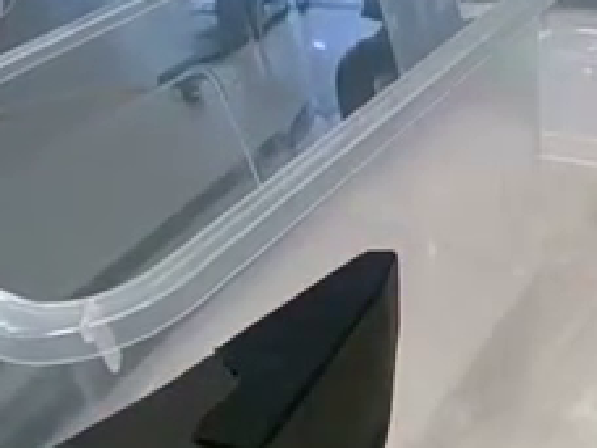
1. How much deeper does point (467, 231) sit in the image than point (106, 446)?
about 30.0 centimetres
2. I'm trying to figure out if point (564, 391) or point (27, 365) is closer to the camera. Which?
point (27, 365)
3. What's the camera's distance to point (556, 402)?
about 32.9 centimetres
